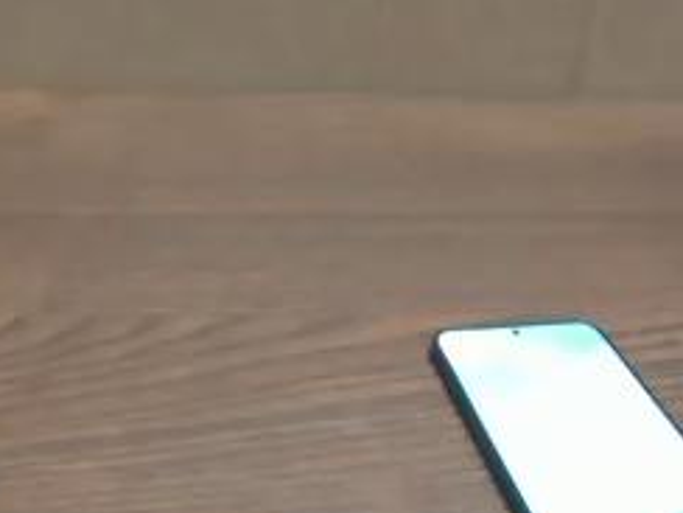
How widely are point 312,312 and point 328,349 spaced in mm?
26

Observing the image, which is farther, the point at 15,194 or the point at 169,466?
the point at 15,194

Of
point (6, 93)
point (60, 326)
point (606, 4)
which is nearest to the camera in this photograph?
point (60, 326)

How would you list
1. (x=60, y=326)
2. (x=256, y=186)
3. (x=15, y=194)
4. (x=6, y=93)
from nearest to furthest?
1. (x=60, y=326)
2. (x=15, y=194)
3. (x=256, y=186)
4. (x=6, y=93)

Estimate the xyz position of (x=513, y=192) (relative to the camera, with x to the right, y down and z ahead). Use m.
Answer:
(0.094, -0.037, 0.534)

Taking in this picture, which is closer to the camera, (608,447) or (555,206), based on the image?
(608,447)

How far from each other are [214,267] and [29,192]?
12.1 centimetres

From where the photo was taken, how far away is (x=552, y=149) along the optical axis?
0.586 m

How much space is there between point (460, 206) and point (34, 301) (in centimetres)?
23.7

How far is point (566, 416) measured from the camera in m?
0.367

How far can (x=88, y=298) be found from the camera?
15.81 inches

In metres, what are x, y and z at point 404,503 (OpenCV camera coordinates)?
(0.020, 0.085, 0.328)

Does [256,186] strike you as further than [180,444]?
Yes

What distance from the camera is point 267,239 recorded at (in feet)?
1.512

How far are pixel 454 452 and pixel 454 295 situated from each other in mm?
104

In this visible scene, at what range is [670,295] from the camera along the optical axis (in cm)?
46.1

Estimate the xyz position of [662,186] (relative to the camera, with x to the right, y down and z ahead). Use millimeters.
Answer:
(182, -41, 560)

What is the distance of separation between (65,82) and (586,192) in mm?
335

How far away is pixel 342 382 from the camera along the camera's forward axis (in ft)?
1.236

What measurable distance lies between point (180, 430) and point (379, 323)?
0.110 meters

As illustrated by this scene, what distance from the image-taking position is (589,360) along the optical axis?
1.300ft

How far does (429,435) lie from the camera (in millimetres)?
358

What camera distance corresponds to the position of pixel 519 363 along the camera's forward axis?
0.389 meters
